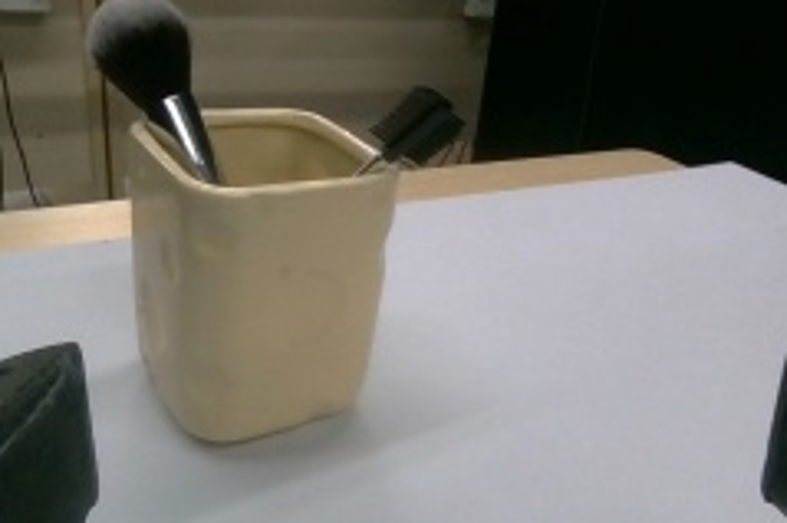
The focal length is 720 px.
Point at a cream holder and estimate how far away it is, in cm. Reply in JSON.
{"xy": [255, 248], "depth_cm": 22.8}
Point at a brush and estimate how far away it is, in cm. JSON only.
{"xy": [139, 37], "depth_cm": 24.2}
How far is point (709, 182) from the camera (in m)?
0.64
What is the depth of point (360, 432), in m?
0.29
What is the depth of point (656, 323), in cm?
40.4
